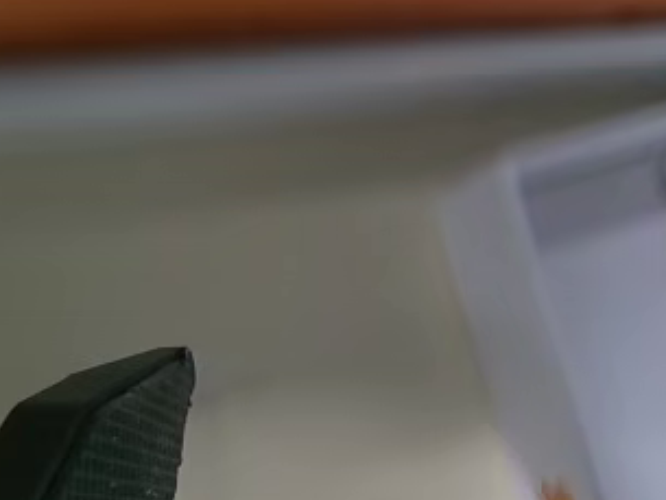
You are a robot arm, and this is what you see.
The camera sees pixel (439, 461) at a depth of 13.4 cm.
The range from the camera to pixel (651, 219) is 14.7 cm.
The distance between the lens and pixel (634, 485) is 14.0 cm.
